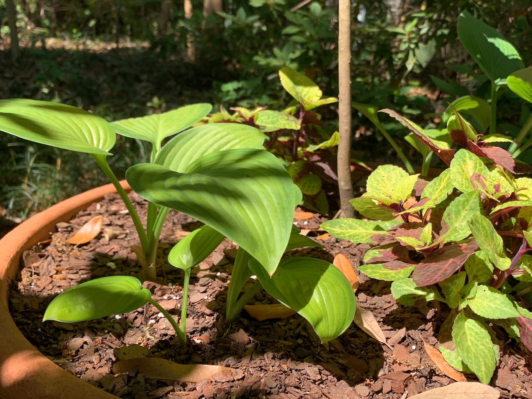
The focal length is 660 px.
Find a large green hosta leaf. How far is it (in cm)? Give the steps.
Pixel: (229, 197)
Opposite edges: (128, 168), (292, 217)
Span in pixels = sqrt((292 - 128)**2 + (217 - 168)**2) = 171 px
True span ~ 11.5 cm
Distance from the camera = focal length * true span / span in pixels = 660 * 11.5 / 171 = 44.4 cm
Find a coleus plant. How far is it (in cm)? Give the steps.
Pixel: (296, 135)
Opposite edges: (280, 70), (328, 211)
Span in pixels = sqrt((328 - 280)**2 + (211 - 70)**2) = 149 px
True span ~ 16.7 cm
Distance from the camera = focal length * true span / span in pixels = 660 * 16.7 / 149 = 74.0 cm
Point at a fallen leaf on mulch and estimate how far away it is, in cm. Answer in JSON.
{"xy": [452, 394], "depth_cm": 47.5}
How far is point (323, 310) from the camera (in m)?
0.471
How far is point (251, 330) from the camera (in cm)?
55.9
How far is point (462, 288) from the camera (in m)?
0.511
